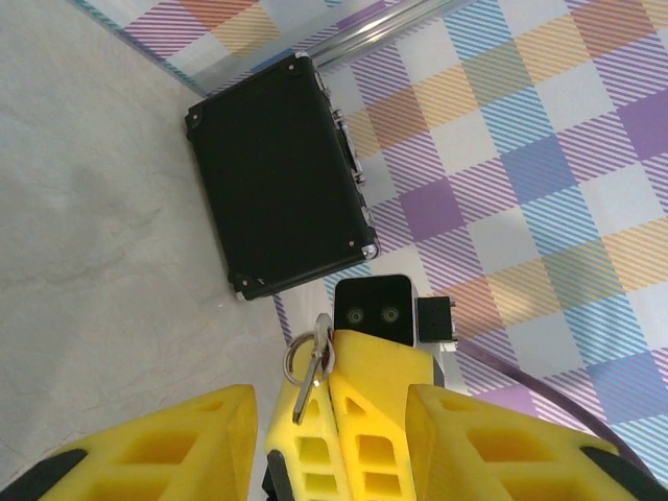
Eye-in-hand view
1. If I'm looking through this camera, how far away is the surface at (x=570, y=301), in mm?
Around 621 millimetres
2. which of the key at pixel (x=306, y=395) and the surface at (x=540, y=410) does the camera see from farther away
The surface at (x=540, y=410)
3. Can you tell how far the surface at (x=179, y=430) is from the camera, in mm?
Around 71 millimetres
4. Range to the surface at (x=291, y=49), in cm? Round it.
Around 74 centimetres
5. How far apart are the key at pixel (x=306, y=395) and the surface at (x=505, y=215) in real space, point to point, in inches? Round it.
Around 25 inches
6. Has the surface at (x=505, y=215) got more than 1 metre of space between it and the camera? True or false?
False
